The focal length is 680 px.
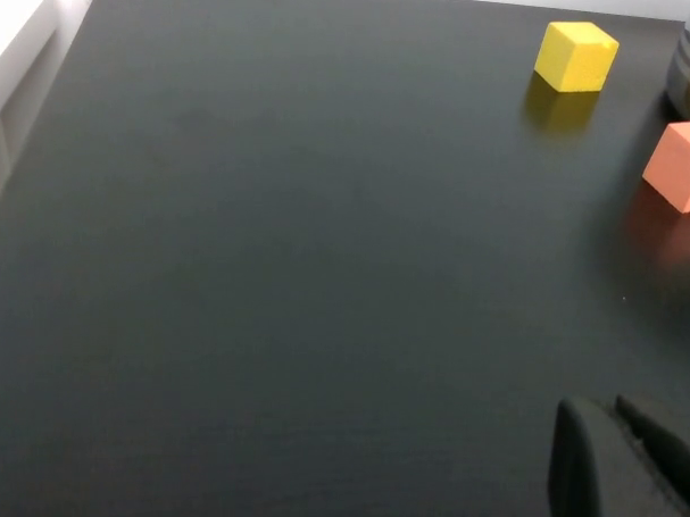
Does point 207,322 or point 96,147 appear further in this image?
point 96,147

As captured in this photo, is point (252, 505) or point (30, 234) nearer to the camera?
point (252, 505)

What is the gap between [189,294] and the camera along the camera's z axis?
0.27 m

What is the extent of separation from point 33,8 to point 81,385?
1.437ft

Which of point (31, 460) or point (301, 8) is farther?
point (301, 8)

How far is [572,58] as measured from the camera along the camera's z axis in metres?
0.47

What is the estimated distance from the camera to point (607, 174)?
0.39 metres

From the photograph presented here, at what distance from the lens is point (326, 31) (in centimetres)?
50.6

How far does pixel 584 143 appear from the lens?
41.8 centimetres

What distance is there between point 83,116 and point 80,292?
14.1 cm

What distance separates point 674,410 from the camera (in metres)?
0.26

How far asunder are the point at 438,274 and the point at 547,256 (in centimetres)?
5.8

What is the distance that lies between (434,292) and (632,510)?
0.22m

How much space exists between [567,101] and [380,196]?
0.19 m

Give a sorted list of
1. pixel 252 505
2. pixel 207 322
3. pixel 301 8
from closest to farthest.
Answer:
pixel 252 505 → pixel 207 322 → pixel 301 8

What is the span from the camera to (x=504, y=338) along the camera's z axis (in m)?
0.28

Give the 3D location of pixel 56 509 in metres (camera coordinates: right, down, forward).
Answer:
(-0.083, 0.072, 0.197)

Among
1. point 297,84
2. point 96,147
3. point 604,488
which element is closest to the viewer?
point 604,488

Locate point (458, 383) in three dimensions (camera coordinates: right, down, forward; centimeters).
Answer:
(4.2, 4.6, 25.4)

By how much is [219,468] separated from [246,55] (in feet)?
1.03

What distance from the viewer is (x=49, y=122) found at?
0.36 metres

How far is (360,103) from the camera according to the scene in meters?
0.42

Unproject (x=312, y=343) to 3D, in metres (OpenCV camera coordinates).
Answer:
(-0.013, 0.033, 0.260)
